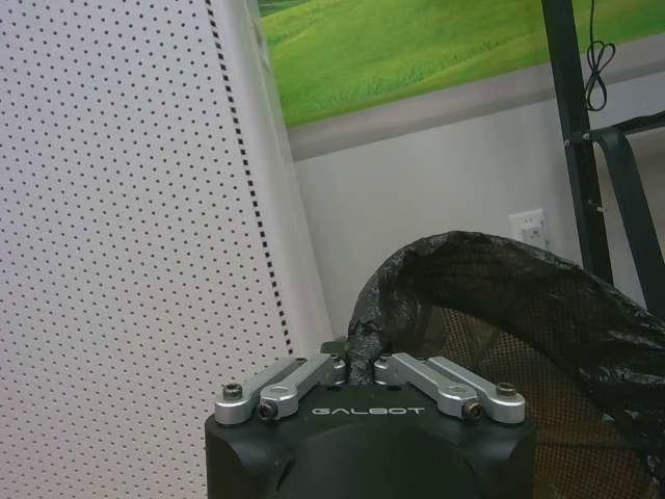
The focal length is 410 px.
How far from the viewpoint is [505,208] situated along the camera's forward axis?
1032 mm

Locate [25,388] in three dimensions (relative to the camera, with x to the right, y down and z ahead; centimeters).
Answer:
(-45.3, 19.4, 60.1)

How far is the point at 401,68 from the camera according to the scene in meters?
1.008

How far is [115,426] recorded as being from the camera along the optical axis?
1.960 feet

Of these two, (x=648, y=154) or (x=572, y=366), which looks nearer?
(x=572, y=366)

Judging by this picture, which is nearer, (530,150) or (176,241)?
(176,241)

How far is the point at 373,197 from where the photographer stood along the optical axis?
41.60 inches

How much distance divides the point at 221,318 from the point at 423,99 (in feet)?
2.478

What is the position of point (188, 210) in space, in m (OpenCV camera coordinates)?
(-0.195, -0.062, 0.552)

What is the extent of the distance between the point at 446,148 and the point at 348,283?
0.426 m

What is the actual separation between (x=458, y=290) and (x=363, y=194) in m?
0.798

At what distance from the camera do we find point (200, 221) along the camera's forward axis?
553mm

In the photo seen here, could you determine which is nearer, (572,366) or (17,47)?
(572,366)

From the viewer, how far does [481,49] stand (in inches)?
38.86

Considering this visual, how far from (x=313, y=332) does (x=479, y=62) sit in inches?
31.38

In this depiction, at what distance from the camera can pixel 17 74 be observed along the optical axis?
54.9 centimetres

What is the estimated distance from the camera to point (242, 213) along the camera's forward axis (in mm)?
548
